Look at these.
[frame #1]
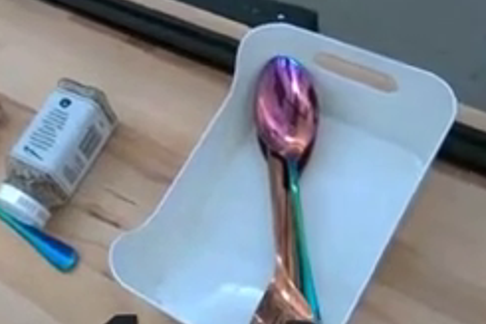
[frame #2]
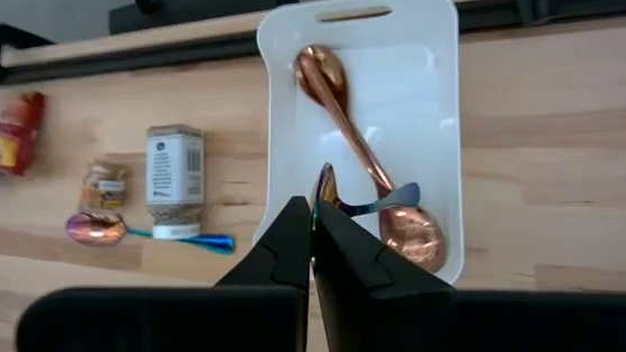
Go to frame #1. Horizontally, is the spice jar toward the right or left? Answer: left
